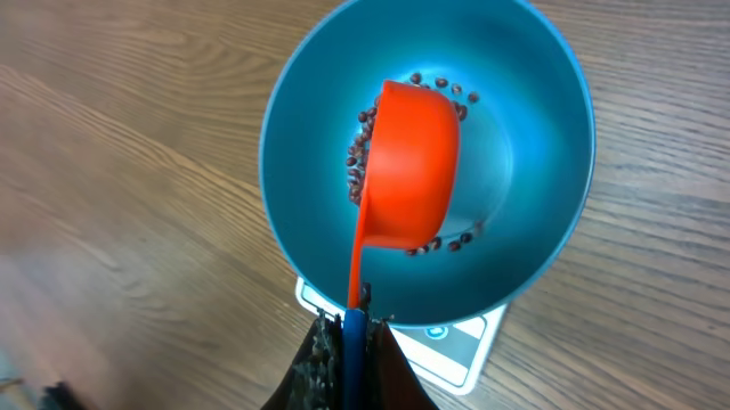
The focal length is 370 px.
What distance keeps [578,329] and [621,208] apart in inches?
3.09

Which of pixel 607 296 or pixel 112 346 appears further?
pixel 112 346

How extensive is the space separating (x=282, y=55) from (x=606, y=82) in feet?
0.848

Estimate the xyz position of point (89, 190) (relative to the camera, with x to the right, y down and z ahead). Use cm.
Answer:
(-35.9, -1.7, 48.4)

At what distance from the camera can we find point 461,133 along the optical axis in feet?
0.727

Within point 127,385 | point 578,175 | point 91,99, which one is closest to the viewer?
point 578,175

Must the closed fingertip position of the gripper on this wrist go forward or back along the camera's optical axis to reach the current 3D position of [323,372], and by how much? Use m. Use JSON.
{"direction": "back", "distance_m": 0.030}

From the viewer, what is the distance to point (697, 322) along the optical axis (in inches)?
7.98

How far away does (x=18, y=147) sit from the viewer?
22.86 inches

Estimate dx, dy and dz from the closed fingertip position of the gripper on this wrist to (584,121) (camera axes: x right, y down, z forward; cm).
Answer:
(8.6, -6.7, 4.7)

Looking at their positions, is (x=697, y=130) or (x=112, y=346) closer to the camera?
(x=697, y=130)

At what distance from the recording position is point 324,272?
0.209 metres

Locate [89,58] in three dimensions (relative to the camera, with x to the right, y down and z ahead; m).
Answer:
(-0.365, -0.194, 0.491)

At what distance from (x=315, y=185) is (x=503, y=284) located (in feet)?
0.430

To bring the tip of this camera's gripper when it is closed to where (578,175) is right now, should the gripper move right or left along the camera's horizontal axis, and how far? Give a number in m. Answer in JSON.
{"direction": "right", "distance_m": 0.089}

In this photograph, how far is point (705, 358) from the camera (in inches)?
7.92

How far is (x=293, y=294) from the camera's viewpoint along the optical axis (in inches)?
12.92

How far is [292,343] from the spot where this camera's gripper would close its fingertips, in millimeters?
257

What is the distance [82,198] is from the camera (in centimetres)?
49.1

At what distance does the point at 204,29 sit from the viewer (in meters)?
0.389

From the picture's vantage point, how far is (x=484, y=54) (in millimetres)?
203

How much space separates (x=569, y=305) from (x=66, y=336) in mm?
614

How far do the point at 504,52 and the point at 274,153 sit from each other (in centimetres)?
13.7

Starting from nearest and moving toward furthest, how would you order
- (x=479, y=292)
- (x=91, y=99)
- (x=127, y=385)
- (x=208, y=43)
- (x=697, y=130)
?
(x=479, y=292) → (x=697, y=130) → (x=208, y=43) → (x=127, y=385) → (x=91, y=99)

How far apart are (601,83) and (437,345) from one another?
0.197 meters

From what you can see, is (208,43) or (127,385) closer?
(208,43)

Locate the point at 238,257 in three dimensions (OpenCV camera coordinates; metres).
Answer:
(-0.119, 0.053, 0.359)
